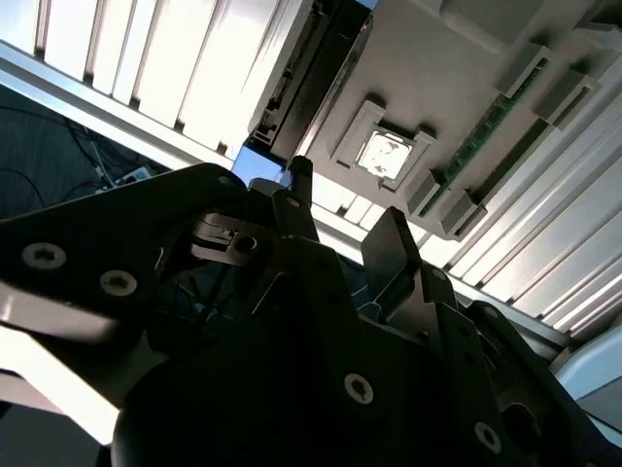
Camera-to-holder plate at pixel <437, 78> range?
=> Roughly 11.0 in.
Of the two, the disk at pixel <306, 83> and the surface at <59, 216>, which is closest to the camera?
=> The surface at <59, 216>.
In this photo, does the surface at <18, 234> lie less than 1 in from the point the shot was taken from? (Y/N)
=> N.
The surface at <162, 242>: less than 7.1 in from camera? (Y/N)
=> Y.
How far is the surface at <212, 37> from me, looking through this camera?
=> Roughly 11.2 in.
